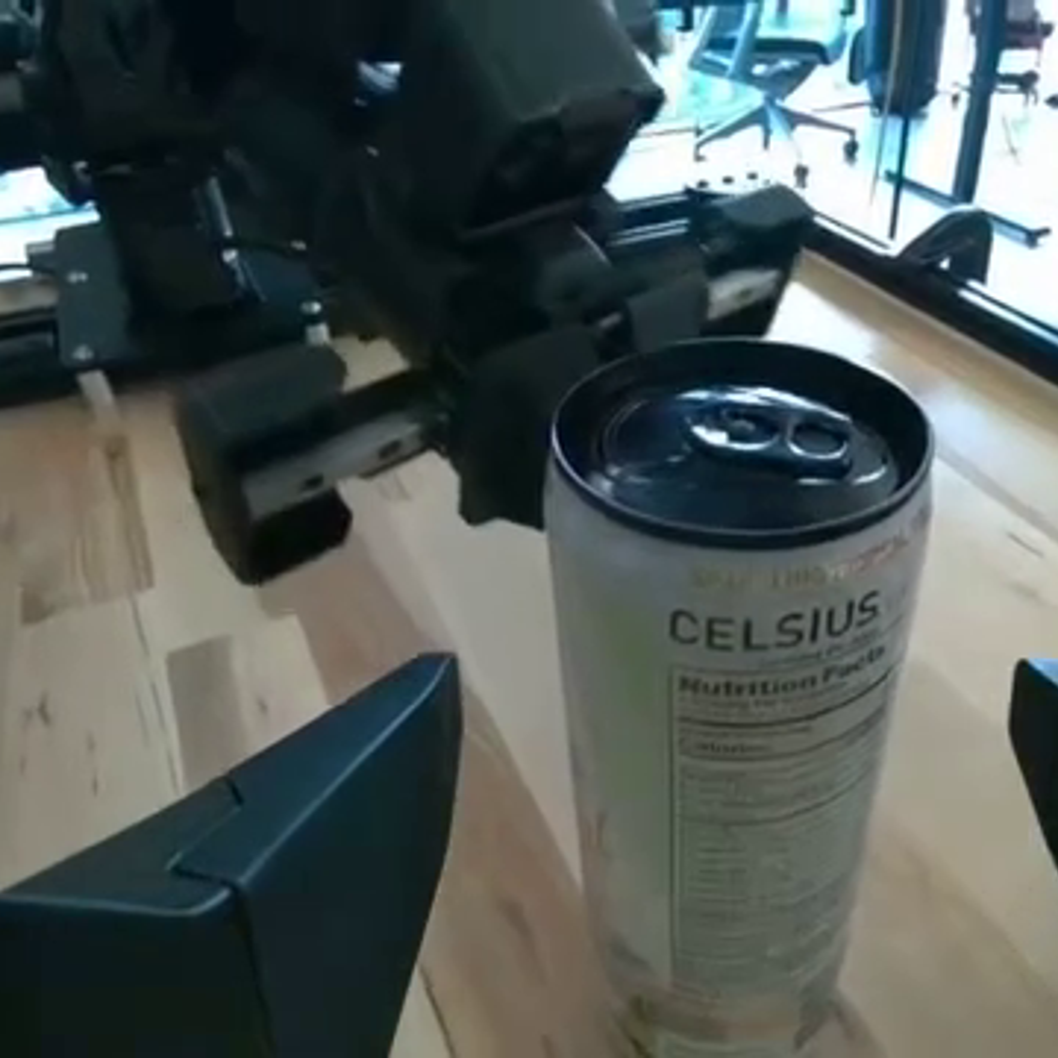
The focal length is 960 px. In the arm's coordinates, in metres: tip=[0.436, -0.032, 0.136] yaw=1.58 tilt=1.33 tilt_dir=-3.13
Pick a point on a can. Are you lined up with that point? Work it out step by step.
Can: pixel (733, 739)
Where the gripper would land, going straight down: below the picture
Gap right in the picture ~ -0.002 m
Gap up in the picture ~ 0.021 m
Picture right, in the arm's axes = (cos(yaw), sin(yaw)) = (cos(1.58), sin(1.58)) = (-0.009, 1.000)
Picture up, in the arm's axes = (-sin(yaw), cos(yaw)) = (-1.000, -0.009)
Move = gap right * picture right + gap up * picture up = -0.002 * (-0.009, 1.000) + 0.021 * (-1.000, -0.009) = (-0.021, -0.002) m
New position = tip + move = (0.436, -0.032) + (-0.021, -0.002) = (0.415, -0.034) m
Distance to move = sqrt((-0.021)**2 + (-0.002)**2) = 0.021 m
Lined up (within 0.02 m)? 0.021 >= 0.02, so no
